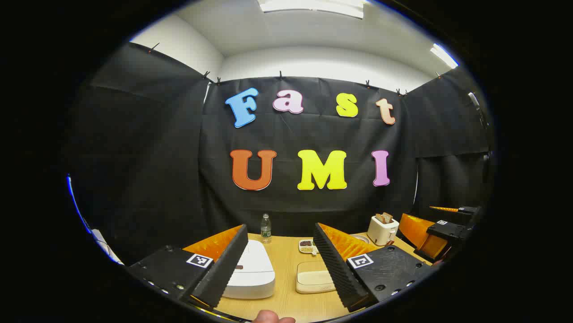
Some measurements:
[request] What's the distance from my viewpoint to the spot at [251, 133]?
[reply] 92.8 cm
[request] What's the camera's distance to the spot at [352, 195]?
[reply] 84.7 cm
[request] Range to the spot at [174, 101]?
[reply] 62.8 cm
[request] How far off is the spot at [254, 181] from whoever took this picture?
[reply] 89.3 cm
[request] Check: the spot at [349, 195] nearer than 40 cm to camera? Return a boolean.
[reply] False
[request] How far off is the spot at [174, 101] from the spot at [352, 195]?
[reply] 136.9 cm
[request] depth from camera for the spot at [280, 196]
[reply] 86.4 cm
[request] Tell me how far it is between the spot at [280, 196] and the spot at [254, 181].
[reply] 20.1 cm
